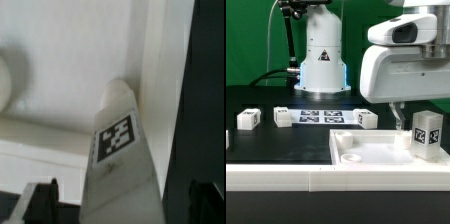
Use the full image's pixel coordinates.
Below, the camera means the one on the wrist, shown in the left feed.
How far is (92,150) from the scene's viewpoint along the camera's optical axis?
8.9 cm

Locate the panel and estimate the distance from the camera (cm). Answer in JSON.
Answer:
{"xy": [60, 70], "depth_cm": 14.4}

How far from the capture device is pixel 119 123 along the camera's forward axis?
0.095 meters

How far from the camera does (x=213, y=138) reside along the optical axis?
167 mm

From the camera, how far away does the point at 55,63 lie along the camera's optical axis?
143 millimetres

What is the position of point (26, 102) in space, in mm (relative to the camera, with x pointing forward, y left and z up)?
(148, 81, 4)

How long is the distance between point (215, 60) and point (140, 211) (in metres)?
0.135

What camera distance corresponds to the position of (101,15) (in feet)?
0.452

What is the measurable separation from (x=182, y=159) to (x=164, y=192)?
28 mm

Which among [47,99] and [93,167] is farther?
[47,99]

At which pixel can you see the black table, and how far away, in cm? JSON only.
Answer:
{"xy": [205, 100], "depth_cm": 15.8}

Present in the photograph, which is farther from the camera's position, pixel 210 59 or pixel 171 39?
pixel 210 59

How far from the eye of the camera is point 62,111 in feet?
0.497

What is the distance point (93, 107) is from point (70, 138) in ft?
0.089

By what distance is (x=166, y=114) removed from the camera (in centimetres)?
12.9

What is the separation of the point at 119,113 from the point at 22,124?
0.101 metres

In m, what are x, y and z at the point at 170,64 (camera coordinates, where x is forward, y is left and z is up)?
(0.122, -0.044, 0.020)

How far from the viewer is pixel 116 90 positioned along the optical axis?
0.448 feet

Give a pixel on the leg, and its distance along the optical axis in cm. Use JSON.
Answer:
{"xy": [120, 150], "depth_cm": 7.8}
